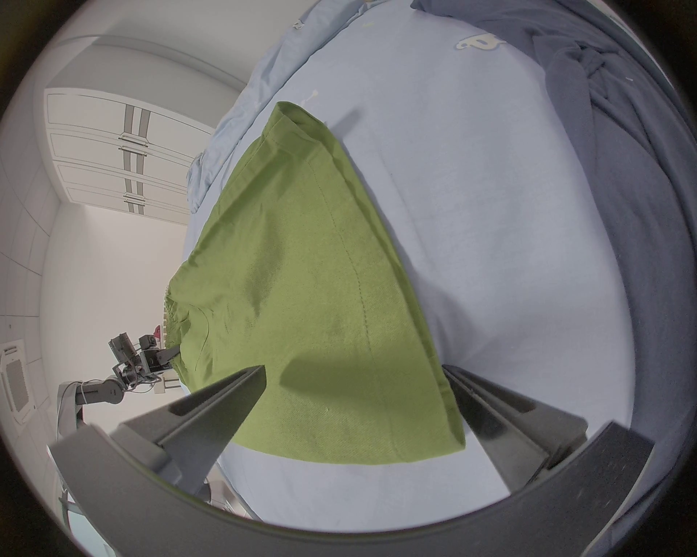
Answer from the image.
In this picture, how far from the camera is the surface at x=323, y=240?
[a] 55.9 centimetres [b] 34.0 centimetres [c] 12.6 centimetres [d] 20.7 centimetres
[c]
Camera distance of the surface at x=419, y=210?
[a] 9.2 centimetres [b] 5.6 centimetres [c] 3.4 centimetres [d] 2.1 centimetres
[a]
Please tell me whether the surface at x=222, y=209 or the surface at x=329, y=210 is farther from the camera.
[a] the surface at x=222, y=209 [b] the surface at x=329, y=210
[a]
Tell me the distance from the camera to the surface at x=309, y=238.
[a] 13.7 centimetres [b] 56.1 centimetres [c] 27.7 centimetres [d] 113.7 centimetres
[a]
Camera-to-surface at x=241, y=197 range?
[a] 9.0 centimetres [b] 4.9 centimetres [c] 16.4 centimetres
[c]
